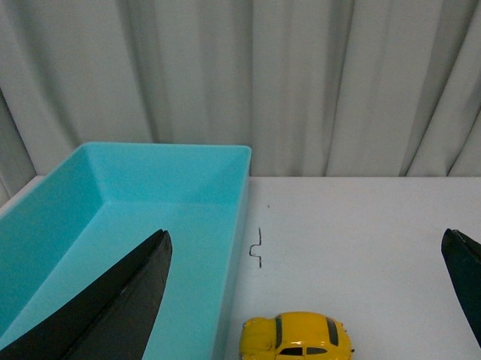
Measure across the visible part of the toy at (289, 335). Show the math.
True span ≈ 10.0 cm
Endpoints: (241, 335), (347, 335)
Span in the image = 347 − 241 = 106 px
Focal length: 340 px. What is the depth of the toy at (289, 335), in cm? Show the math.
Depth = focal length × true span / span in the image = 340 × 10.0 / 106 = 32.1 cm
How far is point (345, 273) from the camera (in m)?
0.414
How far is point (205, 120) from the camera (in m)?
0.513
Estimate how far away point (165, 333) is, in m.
0.342
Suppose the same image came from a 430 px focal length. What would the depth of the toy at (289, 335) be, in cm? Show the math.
Depth = focal length × true span / span in the image = 430 × 10.0 / 106 = 40.6 cm
